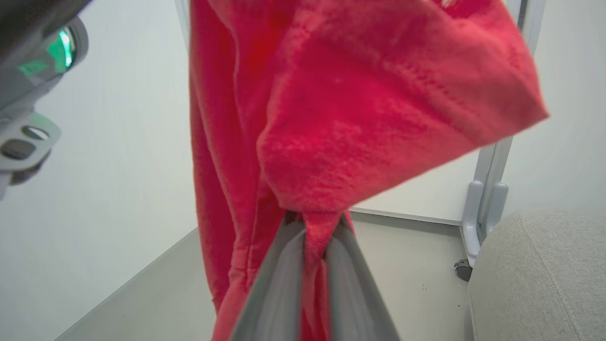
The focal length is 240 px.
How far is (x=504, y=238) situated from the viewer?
1.372 feet

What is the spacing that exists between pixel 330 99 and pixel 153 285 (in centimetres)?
96.6

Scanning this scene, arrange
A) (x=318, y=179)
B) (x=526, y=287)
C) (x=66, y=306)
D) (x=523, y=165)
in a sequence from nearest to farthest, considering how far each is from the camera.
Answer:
(x=318, y=179), (x=526, y=287), (x=66, y=306), (x=523, y=165)

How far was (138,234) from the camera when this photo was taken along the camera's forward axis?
2.366ft

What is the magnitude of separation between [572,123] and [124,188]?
122.9cm

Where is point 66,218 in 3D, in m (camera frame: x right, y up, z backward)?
(-0.574, -0.115, -0.562)

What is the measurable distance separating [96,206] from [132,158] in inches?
6.10

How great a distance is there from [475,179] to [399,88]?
0.837 metres

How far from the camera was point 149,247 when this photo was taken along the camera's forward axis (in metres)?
0.755

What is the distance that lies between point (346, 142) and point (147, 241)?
0.873m

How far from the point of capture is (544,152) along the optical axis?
63.5cm

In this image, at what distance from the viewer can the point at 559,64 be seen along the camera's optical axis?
0.553 m

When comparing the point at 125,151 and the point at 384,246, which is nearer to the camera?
the point at 125,151

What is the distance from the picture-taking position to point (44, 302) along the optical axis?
53.7cm

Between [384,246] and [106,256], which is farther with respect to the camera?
[384,246]

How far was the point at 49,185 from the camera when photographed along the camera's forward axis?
1.733 feet

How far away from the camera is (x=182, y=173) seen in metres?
0.842

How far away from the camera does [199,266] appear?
0.847 meters

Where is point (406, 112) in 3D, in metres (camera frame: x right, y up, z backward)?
(0.033, 0.018, -0.075)

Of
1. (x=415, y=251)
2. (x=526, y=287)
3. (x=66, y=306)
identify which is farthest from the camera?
(x=415, y=251)

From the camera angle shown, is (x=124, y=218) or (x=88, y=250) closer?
(x=88, y=250)

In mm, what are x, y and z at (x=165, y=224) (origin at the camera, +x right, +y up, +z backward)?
(-461, -182, -801)

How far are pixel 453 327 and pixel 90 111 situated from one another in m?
1.042
